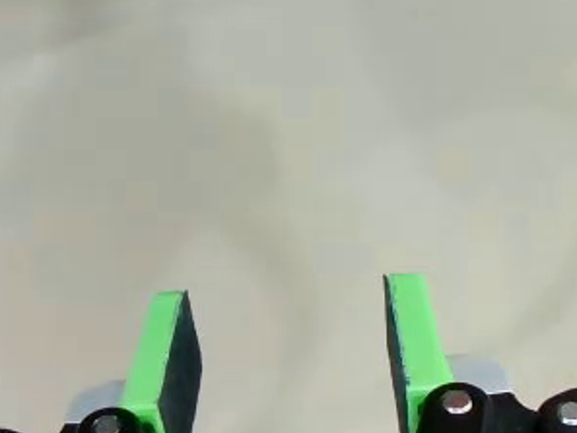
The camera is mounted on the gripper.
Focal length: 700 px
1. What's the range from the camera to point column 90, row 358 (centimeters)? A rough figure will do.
approx. 37 cm
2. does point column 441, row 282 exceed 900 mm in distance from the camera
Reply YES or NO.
NO
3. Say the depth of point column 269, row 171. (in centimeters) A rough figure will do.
approx. 37 cm
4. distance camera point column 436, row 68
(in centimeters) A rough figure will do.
approx. 37 cm
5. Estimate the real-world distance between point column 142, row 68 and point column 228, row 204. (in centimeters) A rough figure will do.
approx. 8 cm
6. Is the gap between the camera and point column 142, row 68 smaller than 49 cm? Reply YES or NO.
YES
